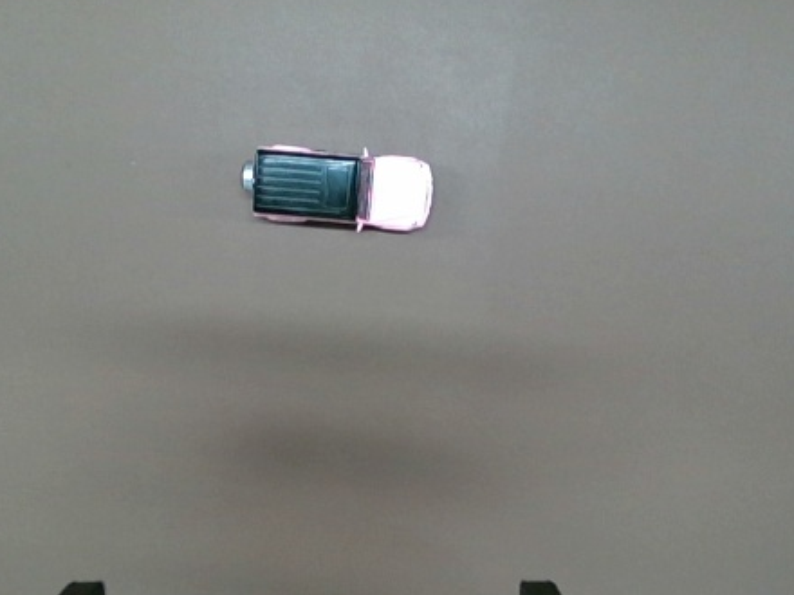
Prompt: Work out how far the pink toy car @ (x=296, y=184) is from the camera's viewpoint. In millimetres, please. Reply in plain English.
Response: Looks like 471 mm.

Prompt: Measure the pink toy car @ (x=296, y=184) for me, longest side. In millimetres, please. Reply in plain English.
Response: I'd say 132 mm.

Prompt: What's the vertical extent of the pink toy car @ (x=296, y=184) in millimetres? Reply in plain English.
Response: It stands 44 mm high.

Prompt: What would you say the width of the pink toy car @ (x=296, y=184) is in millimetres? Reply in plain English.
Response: My estimate is 45 mm.

